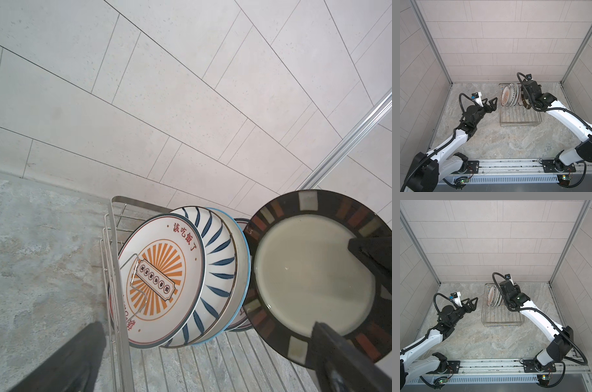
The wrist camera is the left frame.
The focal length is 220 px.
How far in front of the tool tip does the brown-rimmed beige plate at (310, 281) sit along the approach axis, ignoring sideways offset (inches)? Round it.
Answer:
7
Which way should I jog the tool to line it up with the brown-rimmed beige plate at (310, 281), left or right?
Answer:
right
